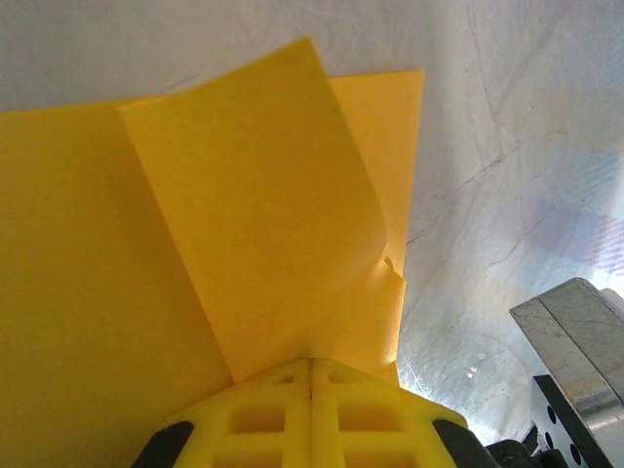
What distance is the paper at x=245, y=195 from the camera at?
6.5 cm

Estimate, in the real 3D scene, the distance from the spot at x=437, y=261 to the grey metal block at x=575, y=332.
4.0 cm

I'd like the distance from the camera to the grey metal block at x=575, y=332.
9.8 cm

